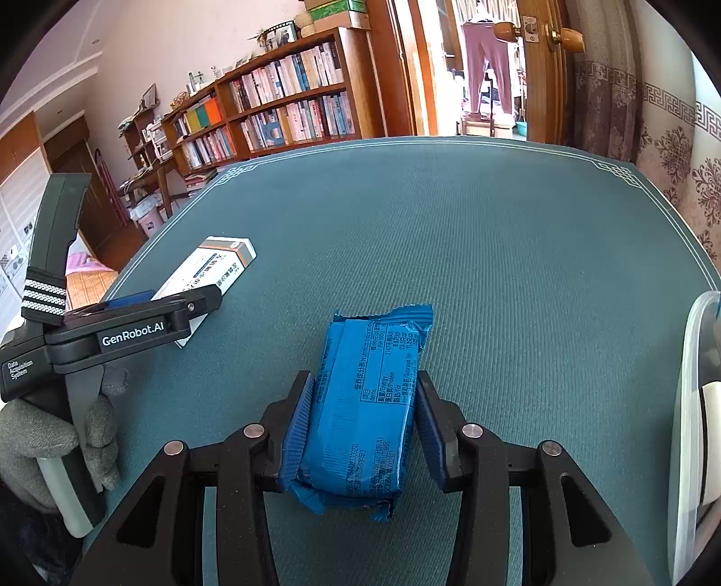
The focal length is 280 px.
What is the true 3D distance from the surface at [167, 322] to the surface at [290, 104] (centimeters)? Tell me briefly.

About 135.5 centimeters.

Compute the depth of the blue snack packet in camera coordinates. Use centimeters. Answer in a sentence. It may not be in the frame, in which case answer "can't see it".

It's about 10.1 centimeters away.

